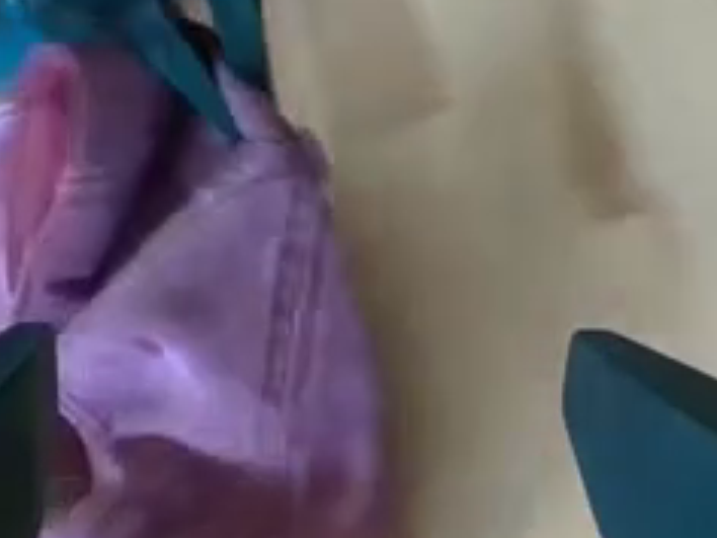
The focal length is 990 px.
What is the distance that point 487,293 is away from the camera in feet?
0.944

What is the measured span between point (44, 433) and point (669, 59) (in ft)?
0.813

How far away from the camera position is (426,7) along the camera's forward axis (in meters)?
0.357

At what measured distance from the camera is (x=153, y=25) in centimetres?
25.5

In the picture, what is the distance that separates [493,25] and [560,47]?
0.028 metres

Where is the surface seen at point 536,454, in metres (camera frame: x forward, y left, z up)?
(0.260, -0.044, -0.047)

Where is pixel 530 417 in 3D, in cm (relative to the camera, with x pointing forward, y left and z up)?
(26.5, -4.4, -3.8)

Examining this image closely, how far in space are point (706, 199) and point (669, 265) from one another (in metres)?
0.021

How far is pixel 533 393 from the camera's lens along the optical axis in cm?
26.8

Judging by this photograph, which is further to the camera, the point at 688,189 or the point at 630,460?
the point at 688,189

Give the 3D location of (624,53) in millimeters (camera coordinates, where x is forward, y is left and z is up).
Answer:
(307, -80, 66)

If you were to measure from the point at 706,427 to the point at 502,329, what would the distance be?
195 millimetres

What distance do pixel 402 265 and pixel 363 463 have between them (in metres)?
0.068

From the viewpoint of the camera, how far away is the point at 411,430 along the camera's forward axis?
0.278 m

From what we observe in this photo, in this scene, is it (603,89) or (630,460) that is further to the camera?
(603,89)

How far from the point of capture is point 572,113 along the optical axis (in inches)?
11.99

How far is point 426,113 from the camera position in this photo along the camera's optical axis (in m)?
0.332

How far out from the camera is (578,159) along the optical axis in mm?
295

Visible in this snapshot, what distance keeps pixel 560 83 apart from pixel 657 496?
23.5cm

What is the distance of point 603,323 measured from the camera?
0.880 feet
